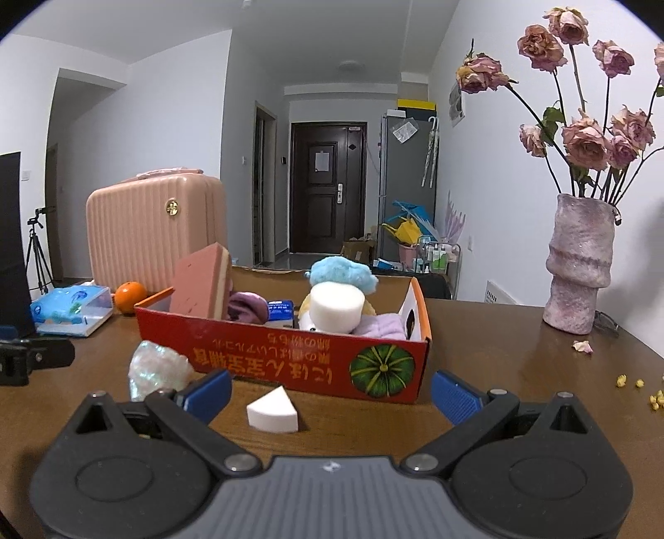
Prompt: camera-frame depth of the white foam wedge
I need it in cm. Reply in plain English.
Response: I'd say 24.2 cm.

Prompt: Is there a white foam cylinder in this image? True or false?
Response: True

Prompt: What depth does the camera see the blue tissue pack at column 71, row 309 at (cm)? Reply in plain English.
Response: I'd say 35.4 cm.

